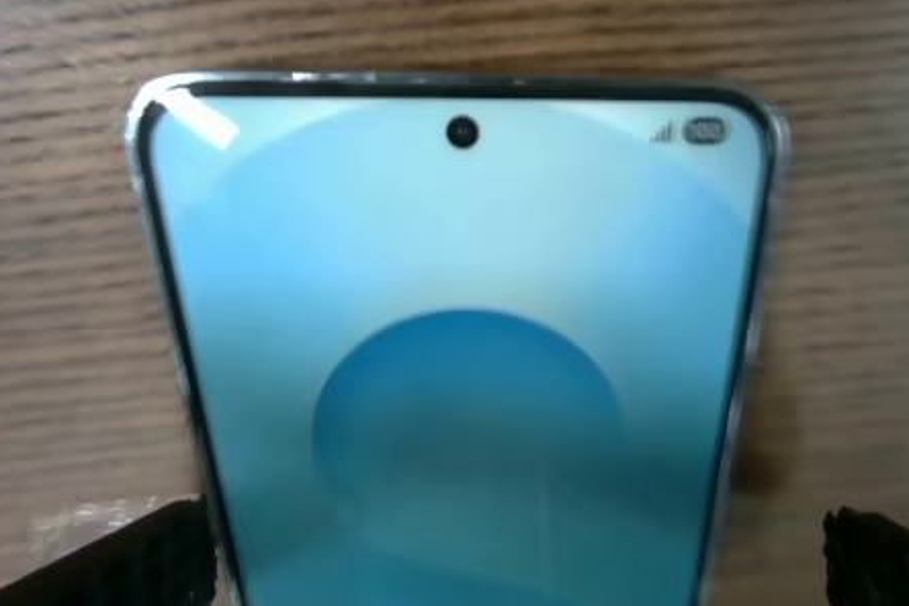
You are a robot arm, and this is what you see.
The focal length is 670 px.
side shift to align with the phone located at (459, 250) - 0.8 centimeters left
